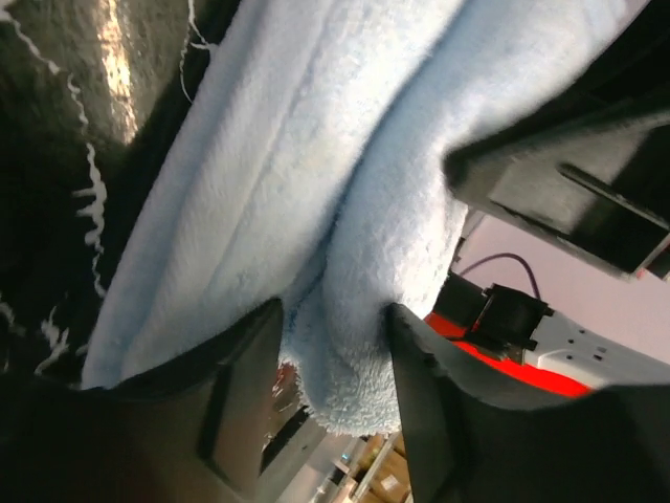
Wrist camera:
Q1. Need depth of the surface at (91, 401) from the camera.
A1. About 3.5 centimeters

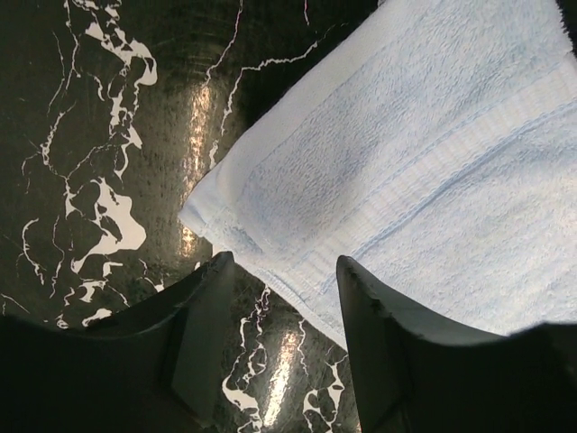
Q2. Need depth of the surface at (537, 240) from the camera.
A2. About 18.0 centimeters

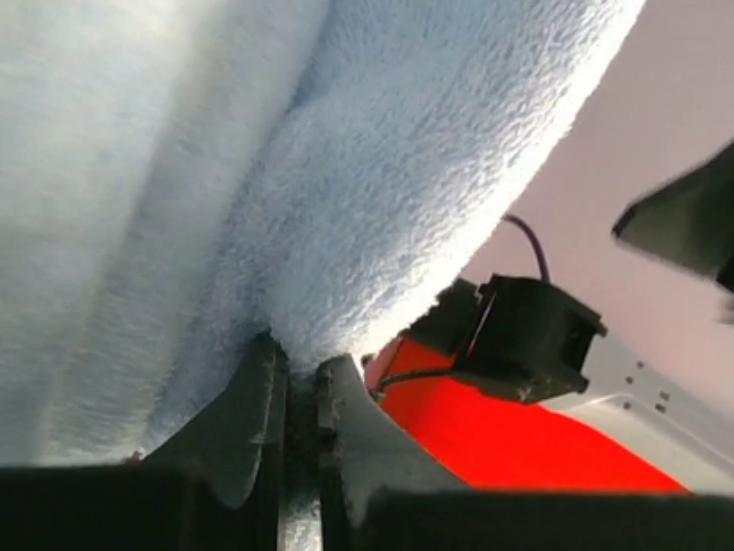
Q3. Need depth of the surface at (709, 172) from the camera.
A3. About 23.2 centimeters

